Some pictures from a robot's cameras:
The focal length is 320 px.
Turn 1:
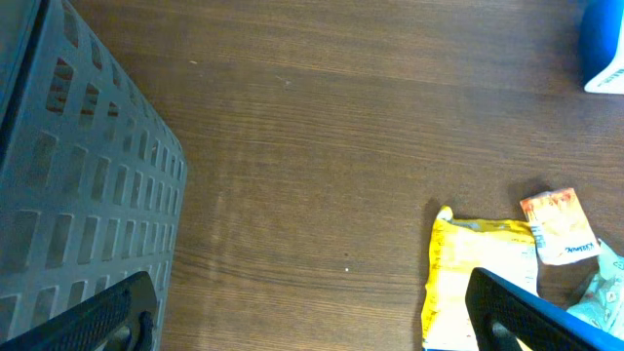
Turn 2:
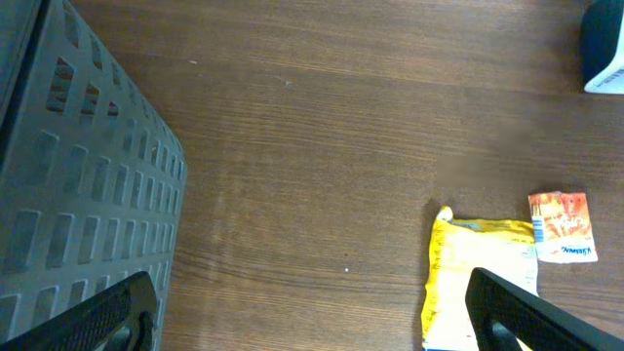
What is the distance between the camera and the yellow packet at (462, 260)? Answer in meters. Along the camera's viewing axis, the yellow packet at (462, 260) is 0.342 meters out.
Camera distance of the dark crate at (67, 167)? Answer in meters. The dark crate at (67, 167) sits 0.171 meters from the camera.
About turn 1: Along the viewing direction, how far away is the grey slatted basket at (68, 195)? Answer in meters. The grey slatted basket at (68, 195) sits 0.173 meters from the camera.
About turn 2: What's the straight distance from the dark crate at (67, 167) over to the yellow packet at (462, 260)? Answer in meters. In the real scene, the dark crate at (67, 167) and the yellow packet at (462, 260) are separated by 0.356 meters, point to point.
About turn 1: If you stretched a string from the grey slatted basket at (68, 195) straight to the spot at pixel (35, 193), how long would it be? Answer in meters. The grey slatted basket at (68, 195) and the spot at pixel (35, 193) are 0.024 meters apart.
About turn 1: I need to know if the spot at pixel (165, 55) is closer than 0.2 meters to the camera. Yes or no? no
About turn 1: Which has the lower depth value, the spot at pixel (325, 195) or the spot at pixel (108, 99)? From the camera's viewpoint, the closer of the spot at pixel (325, 195) and the spot at pixel (108, 99) is the spot at pixel (108, 99).
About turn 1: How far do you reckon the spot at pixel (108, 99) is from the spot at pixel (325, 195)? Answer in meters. Measured point to point, the spot at pixel (108, 99) and the spot at pixel (325, 195) are 0.242 meters apart.
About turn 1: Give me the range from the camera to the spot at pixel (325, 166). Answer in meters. The camera's distance to the spot at pixel (325, 166) comes out to 0.387 meters.
